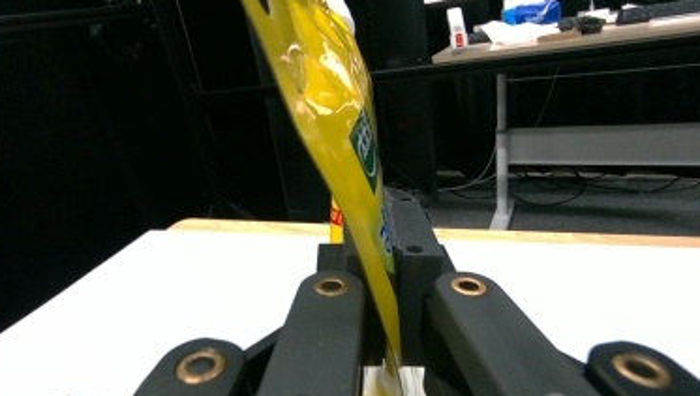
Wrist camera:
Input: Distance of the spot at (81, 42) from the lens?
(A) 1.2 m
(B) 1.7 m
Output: (A) 1.2 m
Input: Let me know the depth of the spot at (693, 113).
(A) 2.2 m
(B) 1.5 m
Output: (B) 1.5 m
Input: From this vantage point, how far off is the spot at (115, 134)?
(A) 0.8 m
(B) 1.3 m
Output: (B) 1.3 m
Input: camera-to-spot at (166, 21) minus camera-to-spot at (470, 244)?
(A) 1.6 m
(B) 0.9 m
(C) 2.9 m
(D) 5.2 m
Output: (B) 0.9 m
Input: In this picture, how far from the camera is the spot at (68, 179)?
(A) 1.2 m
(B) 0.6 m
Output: (A) 1.2 m
